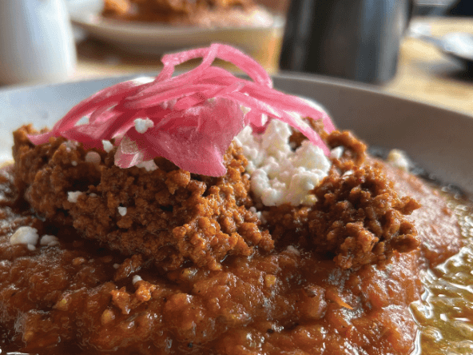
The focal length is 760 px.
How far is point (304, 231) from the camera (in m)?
0.27
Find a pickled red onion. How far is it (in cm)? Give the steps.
Position in the image: (188, 113)
Edge pixels: (29, 137), (324, 113)
Span in the image = sqrt((324 - 29)**2 + (137 - 113)**2) = 296 px
Real span ~ 10.4 cm
Depth = focal length * real span / span in the image = 760 * 10.4 / 296 = 26.7 cm
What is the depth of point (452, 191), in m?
0.35
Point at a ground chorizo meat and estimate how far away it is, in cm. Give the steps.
Position in the image: (142, 204)
Edge pixels: (15, 173), (269, 235)
Span in the image = sqrt((269 - 15)**2 + (235 - 173)**2) = 261 px
Real span ~ 9.2 cm
Depth = focal length * real span / span in the image = 760 * 9.2 / 261 = 26.8 cm
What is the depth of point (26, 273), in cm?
26.5
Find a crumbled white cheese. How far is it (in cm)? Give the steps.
Position in the image: (282, 165)
Edge pixels: (240, 131), (315, 199)
Span in the image = sqrt((315 - 240)**2 + (199 - 131)**2) = 101 px
Real span ~ 3.7 cm
Depth = focal length * real span / span in the image = 760 * 3.7 / 101 = 27.8 cm
